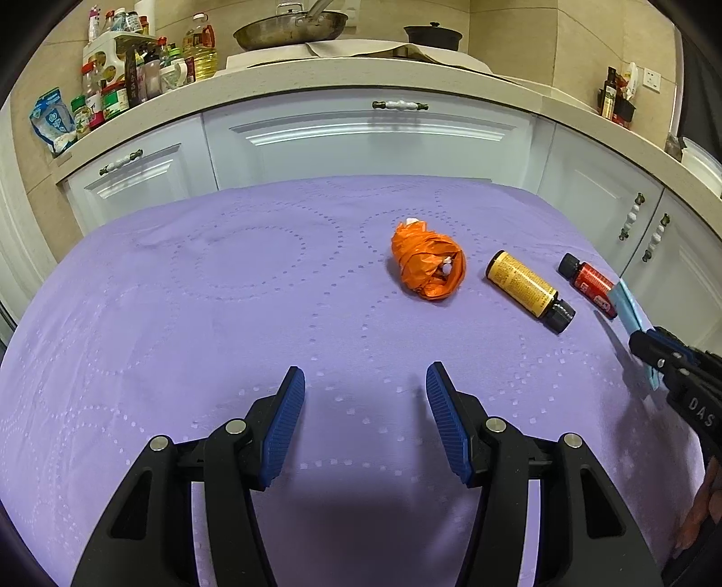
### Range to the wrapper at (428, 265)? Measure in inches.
6.5 inches, roughly.

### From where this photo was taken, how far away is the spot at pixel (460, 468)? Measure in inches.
2.7 inches.

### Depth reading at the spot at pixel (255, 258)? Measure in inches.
Close to 8.4 inches.

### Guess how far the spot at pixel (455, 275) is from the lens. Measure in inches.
That's 6.4 inches.

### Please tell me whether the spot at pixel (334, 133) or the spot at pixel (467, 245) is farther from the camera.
The spot at pixel (334, 133) is further away.

